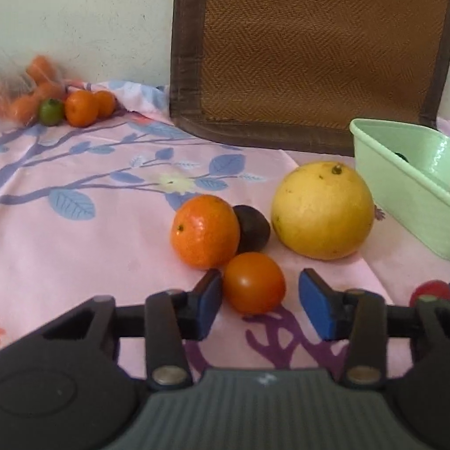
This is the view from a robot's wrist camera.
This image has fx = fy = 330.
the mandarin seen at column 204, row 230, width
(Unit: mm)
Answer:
36 millimetres
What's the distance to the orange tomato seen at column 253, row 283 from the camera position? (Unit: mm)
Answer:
148 millimetres
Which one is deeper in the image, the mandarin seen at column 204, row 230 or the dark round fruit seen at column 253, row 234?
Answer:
the dark round fruit
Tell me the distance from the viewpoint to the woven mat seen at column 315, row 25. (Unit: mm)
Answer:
351 millimetres
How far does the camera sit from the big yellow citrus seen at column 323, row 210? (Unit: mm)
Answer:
179 millimetres
